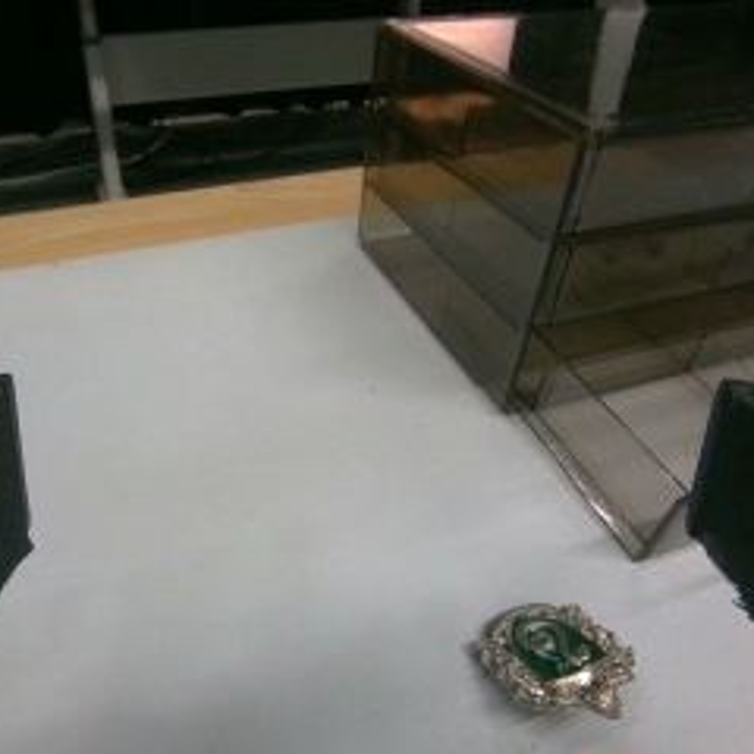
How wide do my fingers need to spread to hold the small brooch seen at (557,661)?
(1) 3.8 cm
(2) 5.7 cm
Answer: (1)
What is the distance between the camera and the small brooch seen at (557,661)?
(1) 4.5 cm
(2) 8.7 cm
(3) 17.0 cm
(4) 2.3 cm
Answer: (3)
